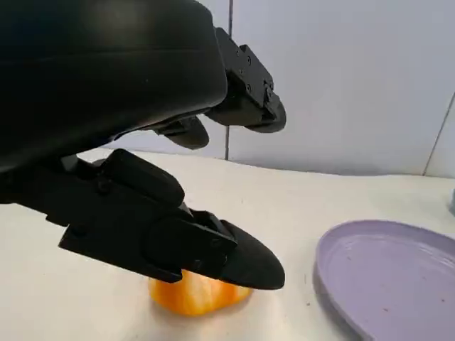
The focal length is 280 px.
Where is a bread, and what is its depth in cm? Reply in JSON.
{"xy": [195, 297], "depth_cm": 24.5}
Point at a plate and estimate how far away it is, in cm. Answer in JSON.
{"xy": [391, 285], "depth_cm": 29.4}
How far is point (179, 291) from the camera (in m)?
0.245
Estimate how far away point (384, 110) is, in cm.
51.4
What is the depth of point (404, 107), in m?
0.507
